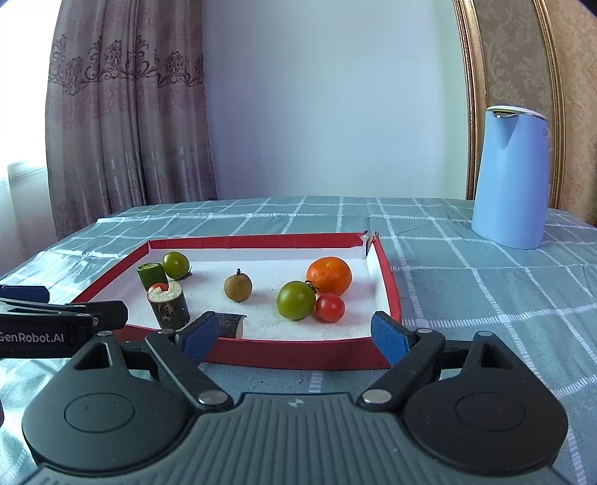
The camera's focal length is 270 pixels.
Looking at the red-rimmed white tray at 298,354 and the spot at 280,275, the camera sits closer to the red-rimmed white tray at 298,354.
From the lens, the spot at 112,241 is about forty-nine centimetres away.
Between the spot at 195,165 and the light blue jug at 510,178, the nearer to the camera turns out to be the light blue jug at 510,178.
The light blue jug at 510,178 and the spot at 84,270 sit about seventy-one centimetres from each other.
